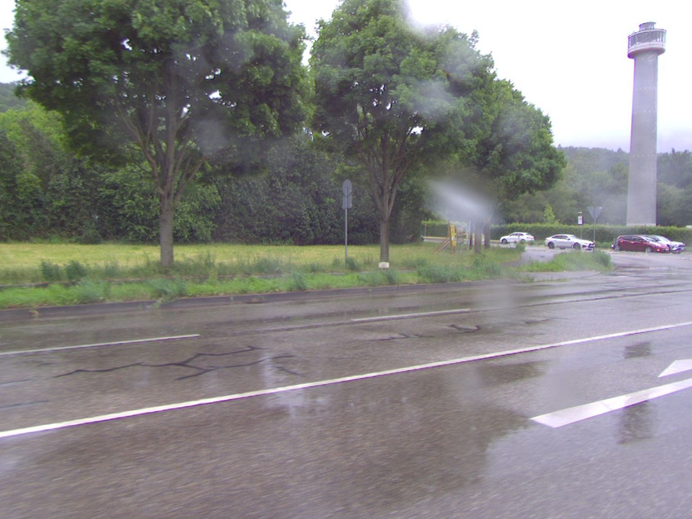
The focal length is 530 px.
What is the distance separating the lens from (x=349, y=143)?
21242mm

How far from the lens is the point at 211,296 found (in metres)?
11.7

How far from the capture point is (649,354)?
7.18 metres

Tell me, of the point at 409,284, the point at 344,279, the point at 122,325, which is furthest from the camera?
the point at 409,284

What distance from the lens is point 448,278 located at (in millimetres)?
16226

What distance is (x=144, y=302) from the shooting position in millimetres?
10679

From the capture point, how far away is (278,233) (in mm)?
50288

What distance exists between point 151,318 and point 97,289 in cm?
126

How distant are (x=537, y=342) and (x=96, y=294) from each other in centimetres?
806

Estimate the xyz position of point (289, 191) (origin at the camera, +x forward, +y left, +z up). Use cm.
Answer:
(5179, 564, 641)

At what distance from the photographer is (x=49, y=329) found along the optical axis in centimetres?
990

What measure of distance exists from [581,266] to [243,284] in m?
18.2

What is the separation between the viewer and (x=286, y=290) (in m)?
12.8

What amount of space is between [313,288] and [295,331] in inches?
44.5

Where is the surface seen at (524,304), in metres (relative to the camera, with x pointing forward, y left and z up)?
(11.85, -3.76, -0.91)

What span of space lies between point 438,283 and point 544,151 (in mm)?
23901

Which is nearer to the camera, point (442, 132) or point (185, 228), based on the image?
point (442, 132)

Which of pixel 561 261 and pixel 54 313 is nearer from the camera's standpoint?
pixel 54 313

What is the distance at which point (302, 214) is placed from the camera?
170 ft

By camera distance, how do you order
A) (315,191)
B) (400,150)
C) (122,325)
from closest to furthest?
(122,325)
(400,150)
(315,191)

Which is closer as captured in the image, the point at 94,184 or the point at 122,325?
the point at 122,325

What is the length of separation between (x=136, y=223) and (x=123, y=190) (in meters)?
2.84

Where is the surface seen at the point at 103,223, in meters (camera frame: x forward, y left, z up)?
(41.50, 19.82, 2.78)
